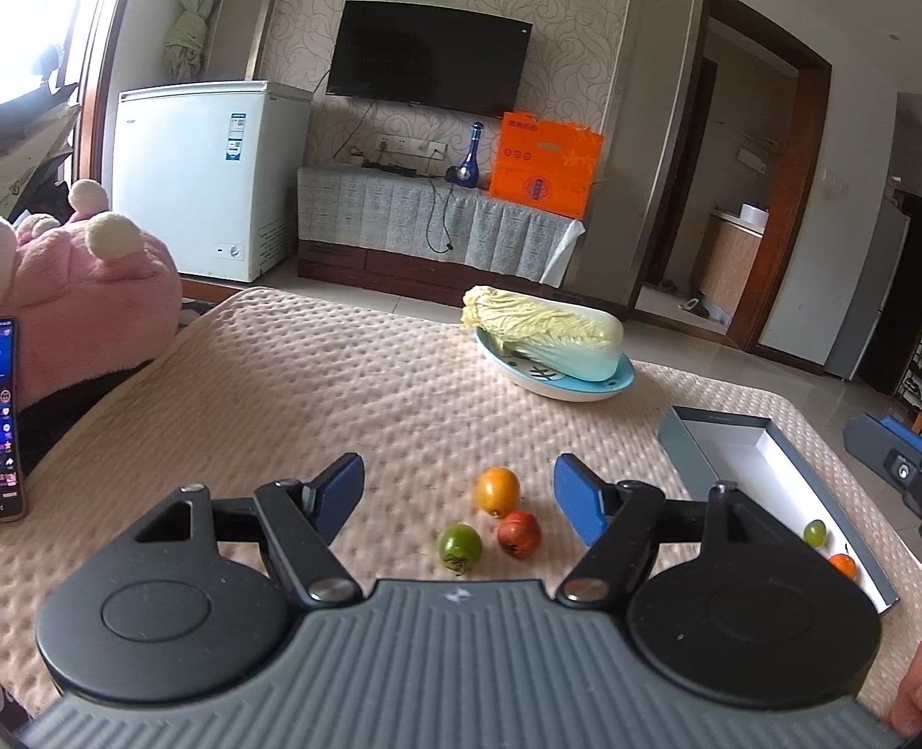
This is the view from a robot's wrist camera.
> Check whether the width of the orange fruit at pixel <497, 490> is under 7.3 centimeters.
Yes.
